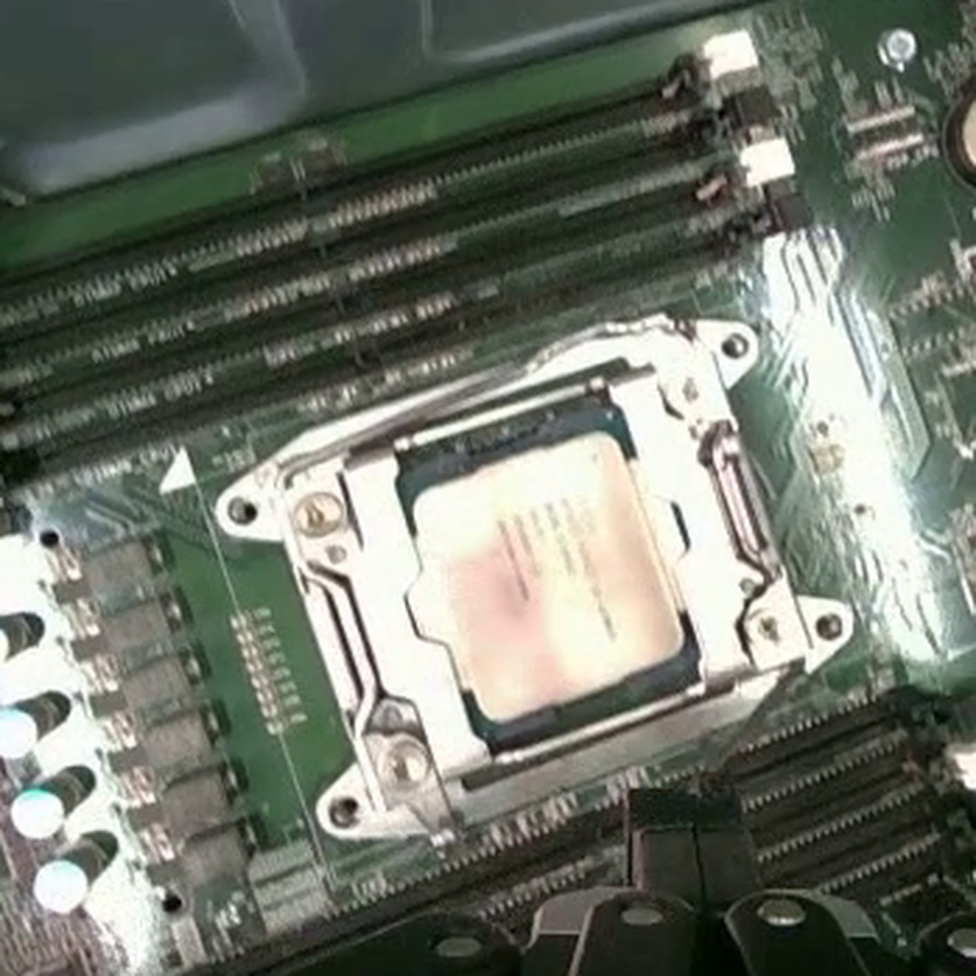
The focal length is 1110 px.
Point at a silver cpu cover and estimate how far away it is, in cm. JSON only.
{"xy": [546, 588], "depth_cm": 19.5}
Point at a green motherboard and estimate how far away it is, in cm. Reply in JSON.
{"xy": [868, 169], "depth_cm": 21.9}
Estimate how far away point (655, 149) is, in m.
0.208
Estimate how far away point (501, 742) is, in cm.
19.6
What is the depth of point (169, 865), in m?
0.189
